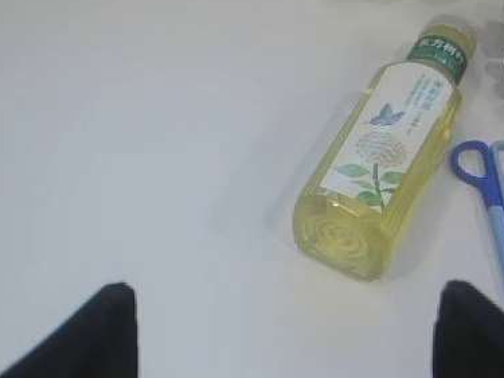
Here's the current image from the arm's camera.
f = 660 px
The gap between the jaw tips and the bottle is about 26 cm.
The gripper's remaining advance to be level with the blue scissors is 28 cm.
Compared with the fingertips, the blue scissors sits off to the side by 14 cm right.
